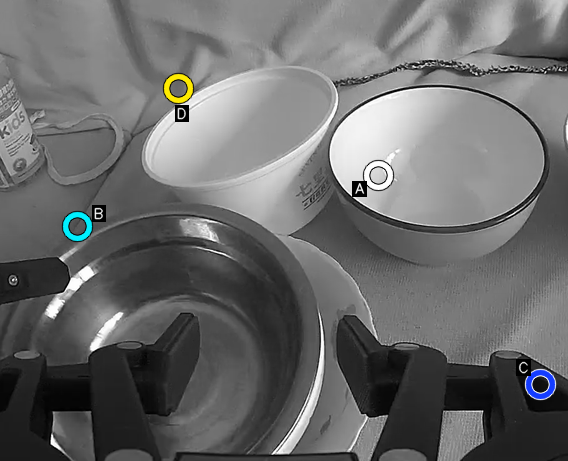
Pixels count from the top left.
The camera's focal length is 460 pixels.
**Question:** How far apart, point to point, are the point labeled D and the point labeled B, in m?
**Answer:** 0.227m

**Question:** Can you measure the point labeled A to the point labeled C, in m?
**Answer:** 0.248m

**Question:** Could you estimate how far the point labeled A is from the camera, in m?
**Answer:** 0.314m

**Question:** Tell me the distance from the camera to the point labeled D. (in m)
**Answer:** 0.569m

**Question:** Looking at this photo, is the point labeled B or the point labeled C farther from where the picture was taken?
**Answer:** The point labeled B

